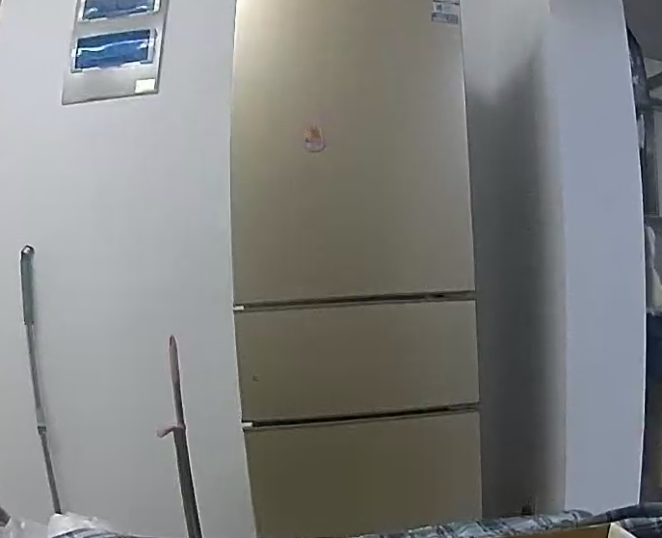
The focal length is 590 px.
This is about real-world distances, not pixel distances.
How far does the spot at pixel (22,267) sit from the spot at pixel (356,150)?
Answer:
1.13 metres
Which of the two, the spot at pixel (496,330) or the spot at pixel (382,38), is further from the camera?
Answer:
The spot at pixel (496,330)
What distance separates the spot at pixel (356,150) from the camera?
Answer:
1.28 metres
what is distance of the spot at pixel (302,411) to the camera
Answer:
1.24 metres
